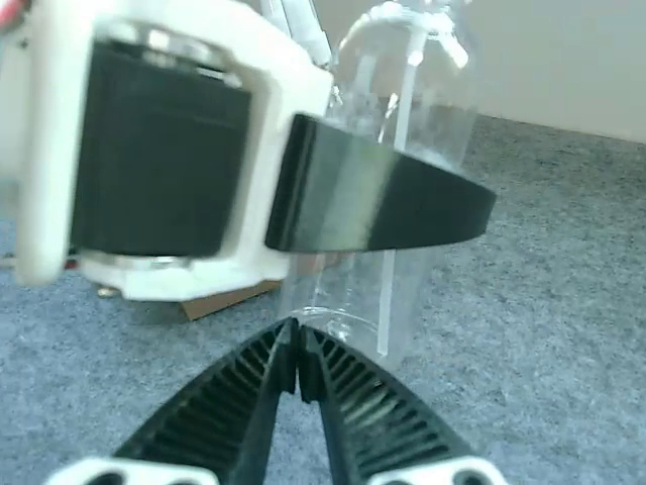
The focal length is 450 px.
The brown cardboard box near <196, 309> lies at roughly 26.4cm from the camera.
